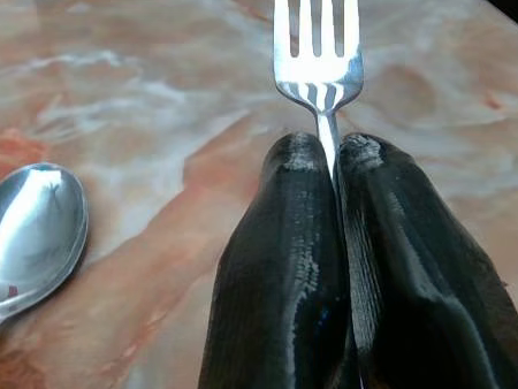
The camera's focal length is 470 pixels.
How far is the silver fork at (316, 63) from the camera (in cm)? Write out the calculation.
Real span ≈ 2.4 cm
Endpoints: (274, 63), (362, 63)
Span in pixels = 362 - 274 = 88 px
Depth = focal length * real span / span in pixels = 470 * 2.4 / 88 = 12.8 cm
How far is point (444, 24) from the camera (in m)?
0.381
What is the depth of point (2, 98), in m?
0.263
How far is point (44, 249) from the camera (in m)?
0.156
